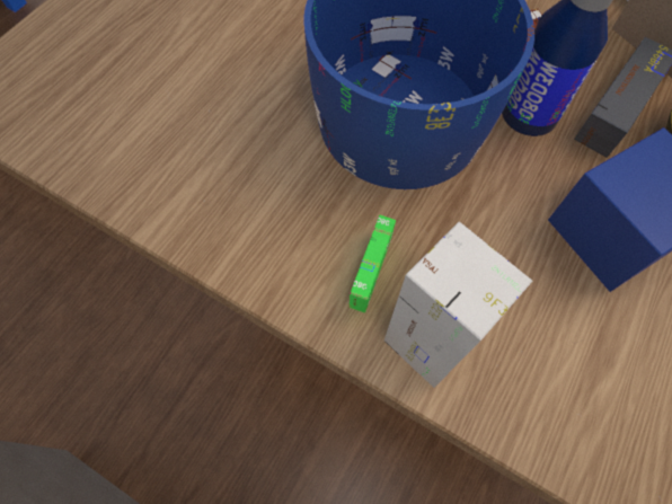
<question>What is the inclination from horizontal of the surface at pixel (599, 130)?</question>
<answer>90°</answer>
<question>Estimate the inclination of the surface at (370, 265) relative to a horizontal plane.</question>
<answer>0°</answer>
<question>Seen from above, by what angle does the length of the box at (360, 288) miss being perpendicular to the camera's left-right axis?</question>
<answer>20°</answer>
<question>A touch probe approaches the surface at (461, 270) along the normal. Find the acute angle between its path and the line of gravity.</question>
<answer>0°</answer>
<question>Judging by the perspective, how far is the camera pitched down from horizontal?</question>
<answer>66°</answer>
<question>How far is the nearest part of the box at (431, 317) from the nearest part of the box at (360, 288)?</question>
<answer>2.5 cm</answer>
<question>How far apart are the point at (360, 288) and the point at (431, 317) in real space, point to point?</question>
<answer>9.8 cm</answer>
